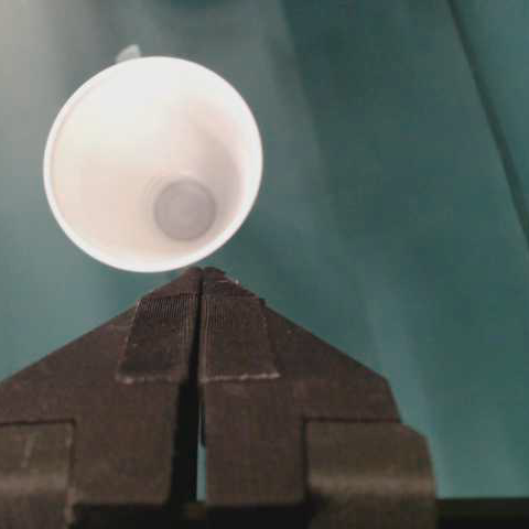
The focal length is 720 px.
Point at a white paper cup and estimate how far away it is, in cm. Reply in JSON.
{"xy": [154, 164], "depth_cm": 31.5}
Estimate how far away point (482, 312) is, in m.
0.31
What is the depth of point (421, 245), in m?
0.32
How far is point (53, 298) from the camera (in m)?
0.33
